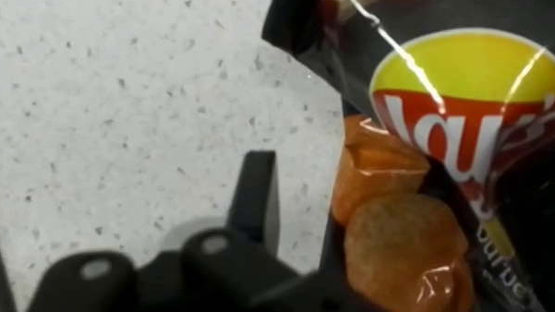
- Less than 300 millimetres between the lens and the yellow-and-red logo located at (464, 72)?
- yep
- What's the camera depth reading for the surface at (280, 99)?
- The surface at (280, 99) lies at roughly 231 millimetres from the camera.
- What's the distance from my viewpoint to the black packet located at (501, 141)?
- Judging by eye, the black packet located at (501, 141) is 152 millimetres from the camera.
